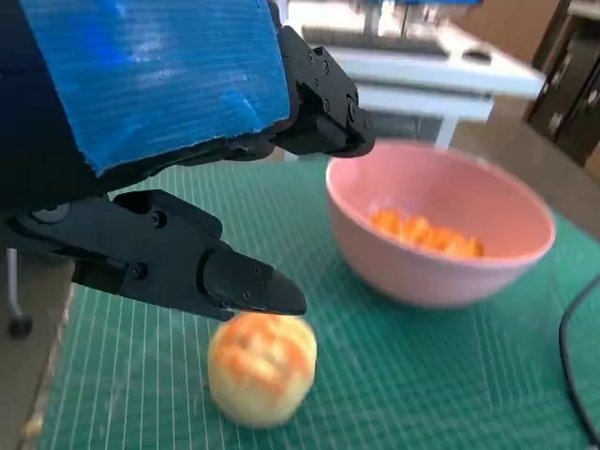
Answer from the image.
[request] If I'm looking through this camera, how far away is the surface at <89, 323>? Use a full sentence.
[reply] By my estimate, the surface at <89, 323> is 28.4 cm from the camera.
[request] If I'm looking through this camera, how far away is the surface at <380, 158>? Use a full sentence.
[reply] By my estimate, the surface at <380, 158> is 38.5 cm from the camera.
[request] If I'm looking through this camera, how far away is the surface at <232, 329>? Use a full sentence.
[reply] By my estimate, the surface at <232, 329> is 22.6 cm from the camera.
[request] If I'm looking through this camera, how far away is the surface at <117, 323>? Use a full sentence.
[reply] By my estimate, the surface at <117, 323> is 28.7 cm from the camera.
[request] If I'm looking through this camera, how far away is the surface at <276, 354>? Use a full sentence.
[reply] By my estimate, the surface at <276, 354> is 21.5 cm from the camera.
